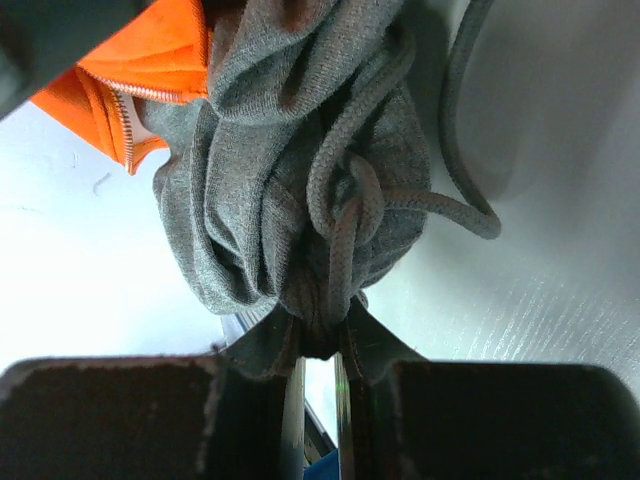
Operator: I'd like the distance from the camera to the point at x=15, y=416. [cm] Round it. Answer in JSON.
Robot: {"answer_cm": 3}
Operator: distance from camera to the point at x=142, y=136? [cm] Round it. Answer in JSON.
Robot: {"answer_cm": 18}
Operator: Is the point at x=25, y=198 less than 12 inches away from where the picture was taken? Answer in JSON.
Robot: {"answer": false}
